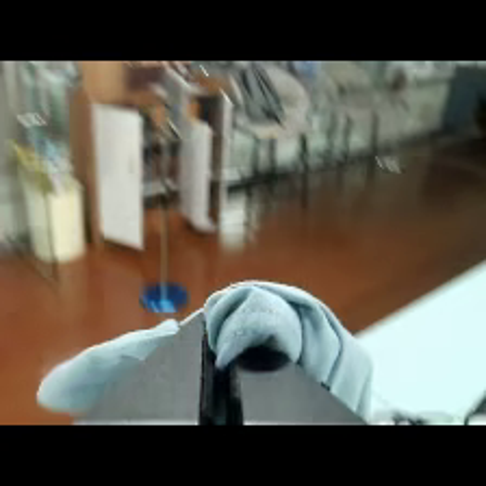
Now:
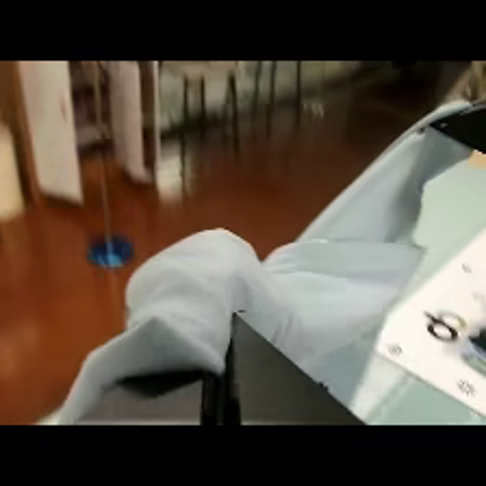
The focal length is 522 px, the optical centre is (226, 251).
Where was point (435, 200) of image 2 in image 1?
out of view
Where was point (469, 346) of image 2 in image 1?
out of view
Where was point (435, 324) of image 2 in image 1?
out of view
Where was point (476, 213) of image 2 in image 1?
out of view
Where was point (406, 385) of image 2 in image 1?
out of view
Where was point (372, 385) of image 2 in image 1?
out of view
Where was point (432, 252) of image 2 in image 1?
out of view
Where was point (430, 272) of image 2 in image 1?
out of view
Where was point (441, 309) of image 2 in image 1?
out of view
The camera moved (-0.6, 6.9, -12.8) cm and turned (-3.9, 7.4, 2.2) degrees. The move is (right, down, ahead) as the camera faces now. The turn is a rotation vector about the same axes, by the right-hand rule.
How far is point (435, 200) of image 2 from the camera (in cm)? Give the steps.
Same point in image 1: out of view, so can't triangulate
Estimated depth ≈ 166.6 cm
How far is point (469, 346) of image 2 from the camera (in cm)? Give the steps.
Same point in image 1: out of view, so can't triangulate
Estimated depth ≈ 109.3 cm
